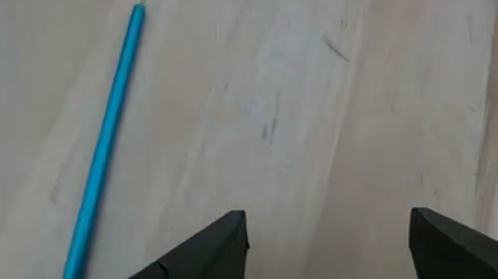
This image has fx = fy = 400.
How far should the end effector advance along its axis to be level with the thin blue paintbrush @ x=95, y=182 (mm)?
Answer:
21 millimetres.
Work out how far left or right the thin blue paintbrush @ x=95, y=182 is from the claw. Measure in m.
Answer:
Left 0.072 metres.
